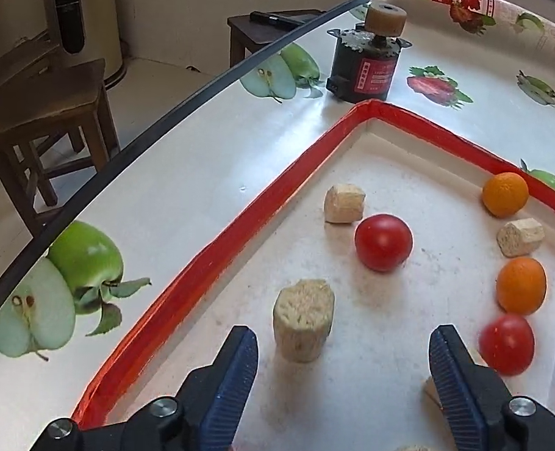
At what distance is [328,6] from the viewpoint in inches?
49.85

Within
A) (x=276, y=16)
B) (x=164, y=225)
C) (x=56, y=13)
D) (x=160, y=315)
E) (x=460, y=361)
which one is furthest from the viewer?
(x=56, y=13)

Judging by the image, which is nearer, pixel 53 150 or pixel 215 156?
pixel 215 156

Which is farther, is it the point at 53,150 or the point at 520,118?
the point at 53,150

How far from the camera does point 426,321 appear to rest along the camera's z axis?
0.190 metres

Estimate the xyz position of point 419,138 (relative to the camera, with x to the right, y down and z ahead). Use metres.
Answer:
(0.108, -0.068, 0.270)

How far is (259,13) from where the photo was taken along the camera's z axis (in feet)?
3.698

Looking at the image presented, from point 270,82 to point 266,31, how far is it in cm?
90.4

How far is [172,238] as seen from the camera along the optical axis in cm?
21.6

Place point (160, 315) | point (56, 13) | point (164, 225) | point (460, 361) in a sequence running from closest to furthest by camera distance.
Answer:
1. point (460, 361)
2. point (160, 315)
3. point (164, 225)
4. point (56, 13)

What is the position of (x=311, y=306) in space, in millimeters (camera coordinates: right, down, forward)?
(14, 34, 157)

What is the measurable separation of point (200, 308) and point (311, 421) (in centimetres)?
7.9

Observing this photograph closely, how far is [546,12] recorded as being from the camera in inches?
33.92

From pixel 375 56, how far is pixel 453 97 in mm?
125

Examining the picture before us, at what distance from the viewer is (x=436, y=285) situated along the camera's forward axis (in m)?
0.204

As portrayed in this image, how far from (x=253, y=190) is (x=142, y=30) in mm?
1950

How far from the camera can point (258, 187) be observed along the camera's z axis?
248mm

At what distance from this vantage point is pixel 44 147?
4.218 feet

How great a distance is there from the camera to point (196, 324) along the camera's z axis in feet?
0.607

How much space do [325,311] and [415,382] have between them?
0.216 feet

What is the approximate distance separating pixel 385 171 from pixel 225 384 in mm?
212

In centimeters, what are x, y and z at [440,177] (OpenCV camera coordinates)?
(12.2, -3.7, 26.4)

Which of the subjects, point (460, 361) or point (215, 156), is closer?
point (460, 361)
